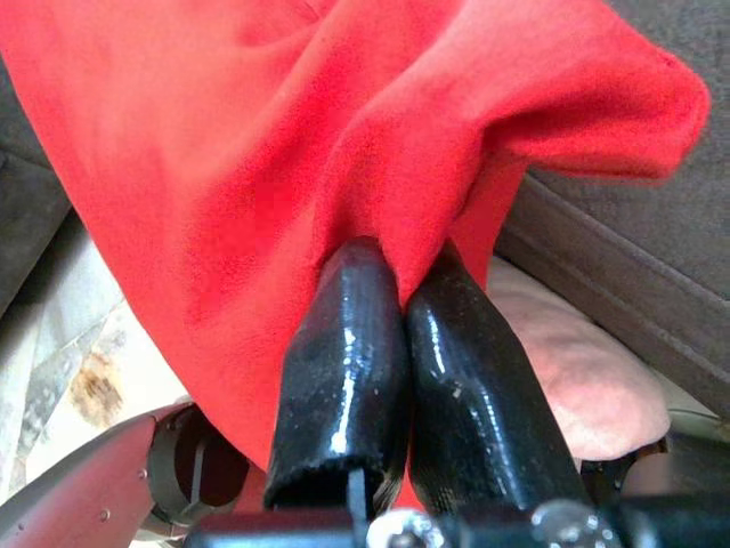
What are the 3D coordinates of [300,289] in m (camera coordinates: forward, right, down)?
(0.098, -0.013, 0.006)

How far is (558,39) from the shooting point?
65 mm

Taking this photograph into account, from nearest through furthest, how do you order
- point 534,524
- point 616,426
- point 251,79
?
1. point 534,524
2. point 251,79
3. point 616,426

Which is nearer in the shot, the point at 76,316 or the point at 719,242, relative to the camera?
the point at 719,242

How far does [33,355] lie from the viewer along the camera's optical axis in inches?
39.90

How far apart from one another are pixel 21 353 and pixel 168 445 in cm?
94.6

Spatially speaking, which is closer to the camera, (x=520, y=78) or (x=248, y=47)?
(x=520, y=78)

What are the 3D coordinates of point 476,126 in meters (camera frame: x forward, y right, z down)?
(0.065, 0.016, -0.019)

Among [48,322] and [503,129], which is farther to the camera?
[48,322]

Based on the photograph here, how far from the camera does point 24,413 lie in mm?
978

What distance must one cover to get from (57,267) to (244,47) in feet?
3.56

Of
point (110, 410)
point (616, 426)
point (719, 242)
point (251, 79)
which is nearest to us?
point (251, 79)

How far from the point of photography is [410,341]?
0.06 metres

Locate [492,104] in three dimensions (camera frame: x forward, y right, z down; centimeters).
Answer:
(6.5, 1.8, -2.3)

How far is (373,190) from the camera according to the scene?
0.08 metres

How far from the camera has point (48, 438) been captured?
920 mm

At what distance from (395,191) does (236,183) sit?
0.05 meters

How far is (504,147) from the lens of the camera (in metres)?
0.07

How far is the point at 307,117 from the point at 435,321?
0.197 feet

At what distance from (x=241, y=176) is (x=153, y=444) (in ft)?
1.00

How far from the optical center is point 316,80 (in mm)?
99

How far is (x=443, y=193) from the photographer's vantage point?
0.07m

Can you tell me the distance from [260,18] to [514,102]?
94mm
